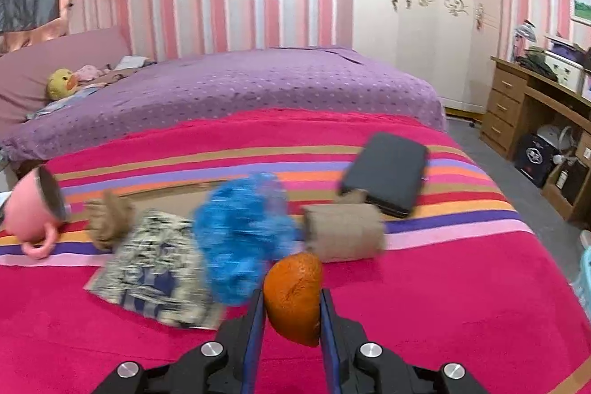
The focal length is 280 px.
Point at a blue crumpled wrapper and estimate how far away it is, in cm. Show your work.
Pixel: (241, 236)
Edges: (201, 255), (293, 220)
Size in the image = sqrt((293 - 201)**2 + (255 - 220)**2) = 98 px
True size ~ 6.8 cm
Depth = focal length * true size / size in the image = 280 * 6.8 / 98 = 19.4 cm
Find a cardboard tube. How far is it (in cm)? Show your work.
Pixel: (343, 231)
Edges: (304, 233), (383, 222)
Size in the image = sqrt((383 - 304)**2 + (233 - 222)**2) = 80 px
True size ~ 5.8 cm
Depth = focal length * true size / size in the image = 280 * 5.8 / 80 = 20.3 cm
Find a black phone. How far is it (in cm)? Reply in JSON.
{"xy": [386, 173], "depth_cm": 27.7}
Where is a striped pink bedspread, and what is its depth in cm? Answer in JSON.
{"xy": [424, 303], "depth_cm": 17.6}
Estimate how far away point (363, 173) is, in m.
0.276
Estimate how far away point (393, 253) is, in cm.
21.4
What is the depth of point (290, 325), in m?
0.107
